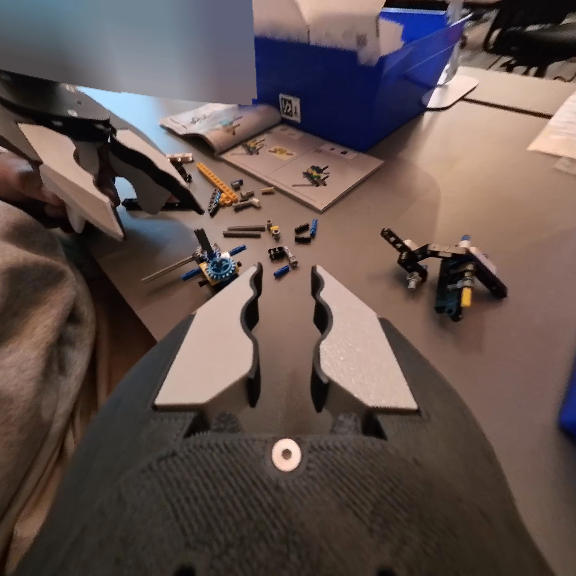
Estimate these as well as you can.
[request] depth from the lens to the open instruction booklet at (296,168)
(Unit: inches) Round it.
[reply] 12 inches
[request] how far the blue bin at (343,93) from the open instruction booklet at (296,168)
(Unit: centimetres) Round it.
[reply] 10 centimetres
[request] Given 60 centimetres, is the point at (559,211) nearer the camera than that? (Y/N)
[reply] Y
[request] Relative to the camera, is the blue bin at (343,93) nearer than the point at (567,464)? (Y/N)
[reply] N
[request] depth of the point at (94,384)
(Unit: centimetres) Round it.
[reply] 20 centimetres
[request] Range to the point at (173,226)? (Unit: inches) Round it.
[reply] 11 inches
